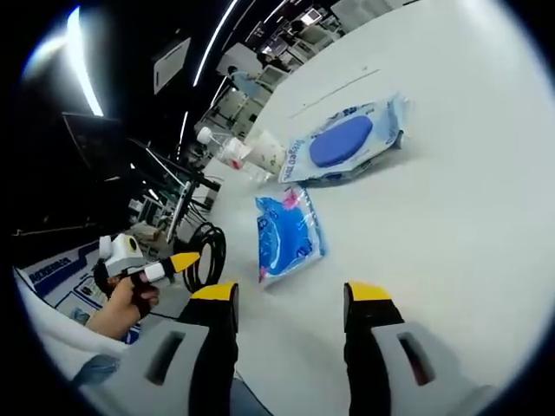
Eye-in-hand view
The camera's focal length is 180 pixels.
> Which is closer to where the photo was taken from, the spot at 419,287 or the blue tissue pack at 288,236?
The spot at 419,287
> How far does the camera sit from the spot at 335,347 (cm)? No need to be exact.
12 cm
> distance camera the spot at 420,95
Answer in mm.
155 mm
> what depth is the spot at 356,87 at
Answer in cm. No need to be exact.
28 cm
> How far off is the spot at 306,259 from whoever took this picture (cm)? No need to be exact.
19 cm
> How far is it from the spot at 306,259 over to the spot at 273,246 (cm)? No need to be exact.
5 cm
